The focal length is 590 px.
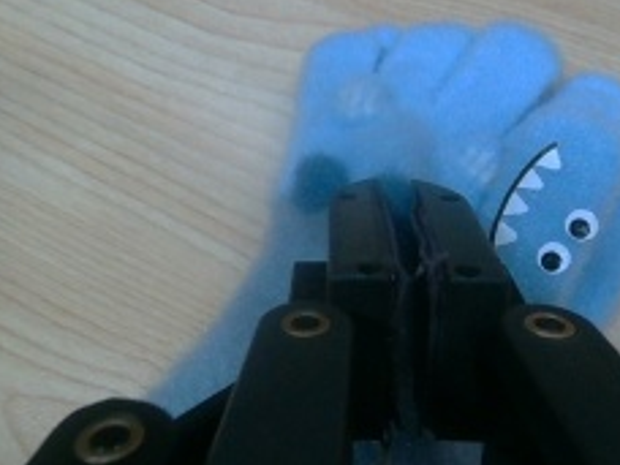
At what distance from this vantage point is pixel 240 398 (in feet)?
0.197

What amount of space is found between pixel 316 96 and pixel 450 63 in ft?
0.096

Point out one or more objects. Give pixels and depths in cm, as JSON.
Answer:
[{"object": "blue gloves", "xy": [466, 140], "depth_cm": 11.1}]

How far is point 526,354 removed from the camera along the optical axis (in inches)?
2.55

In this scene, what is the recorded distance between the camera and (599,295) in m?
0.119

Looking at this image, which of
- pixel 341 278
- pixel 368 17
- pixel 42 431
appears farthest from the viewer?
pixel 368 17

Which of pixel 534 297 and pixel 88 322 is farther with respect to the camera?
pixel 88 322

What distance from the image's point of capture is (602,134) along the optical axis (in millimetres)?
110

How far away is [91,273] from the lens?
14.7 cm

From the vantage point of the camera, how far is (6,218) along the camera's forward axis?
6.18 inches

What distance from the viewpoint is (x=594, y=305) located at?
0.113m

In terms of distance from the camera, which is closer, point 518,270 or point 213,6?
point 518,270

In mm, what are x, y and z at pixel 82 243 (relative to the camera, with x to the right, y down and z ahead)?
(-57, 3, 151)

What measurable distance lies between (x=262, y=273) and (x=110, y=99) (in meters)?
0.074

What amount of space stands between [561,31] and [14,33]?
162 mm

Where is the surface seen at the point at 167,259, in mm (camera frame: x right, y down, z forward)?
(-34, 6, 146)

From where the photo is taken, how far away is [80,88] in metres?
0.171

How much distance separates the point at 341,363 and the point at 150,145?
112 mm
